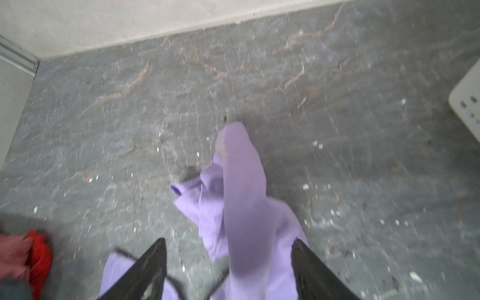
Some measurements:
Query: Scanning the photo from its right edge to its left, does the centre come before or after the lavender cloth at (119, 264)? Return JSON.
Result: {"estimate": "before"}
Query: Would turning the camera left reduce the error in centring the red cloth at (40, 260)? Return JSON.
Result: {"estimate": "yes"}
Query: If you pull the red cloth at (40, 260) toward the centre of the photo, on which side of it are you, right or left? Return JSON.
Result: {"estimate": "right"}
